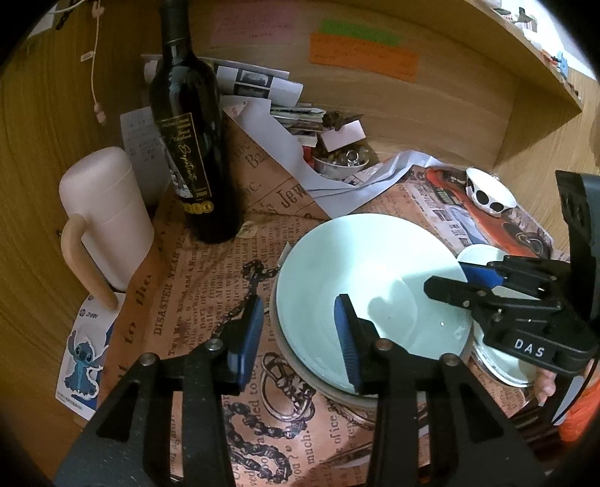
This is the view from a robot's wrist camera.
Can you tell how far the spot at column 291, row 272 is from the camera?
6.4 inches
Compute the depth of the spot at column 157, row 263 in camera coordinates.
8.6 inches
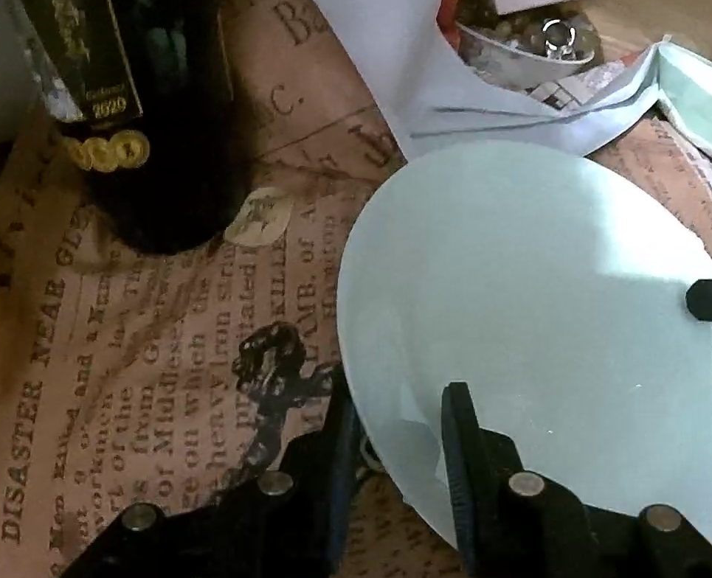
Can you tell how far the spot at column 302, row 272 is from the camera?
6.6 inches
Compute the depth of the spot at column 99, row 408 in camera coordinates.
5.4 inches
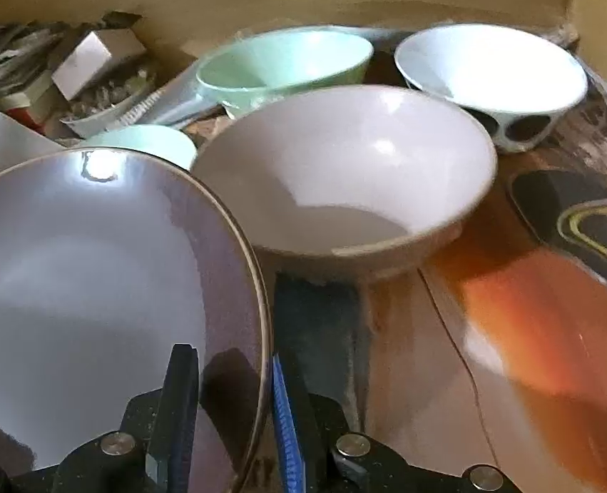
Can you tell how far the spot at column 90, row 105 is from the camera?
14.4 inches
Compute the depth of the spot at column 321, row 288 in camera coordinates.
8.8 inches
